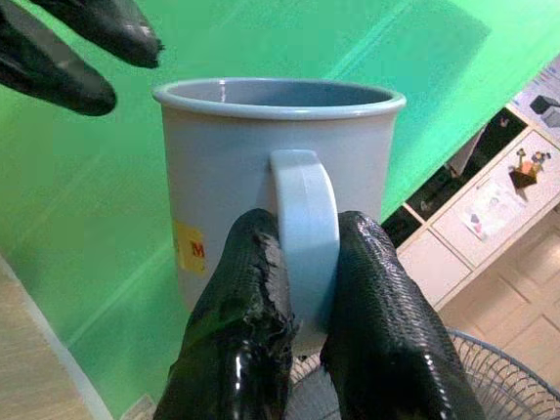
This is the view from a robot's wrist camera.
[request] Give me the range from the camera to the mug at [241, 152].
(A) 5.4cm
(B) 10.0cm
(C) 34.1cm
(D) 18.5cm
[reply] B
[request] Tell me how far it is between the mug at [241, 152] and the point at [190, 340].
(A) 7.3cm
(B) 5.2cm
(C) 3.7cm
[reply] B
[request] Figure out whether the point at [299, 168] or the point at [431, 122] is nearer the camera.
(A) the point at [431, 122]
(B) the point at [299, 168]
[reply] B
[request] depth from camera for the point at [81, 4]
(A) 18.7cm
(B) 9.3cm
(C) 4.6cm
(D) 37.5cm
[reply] B
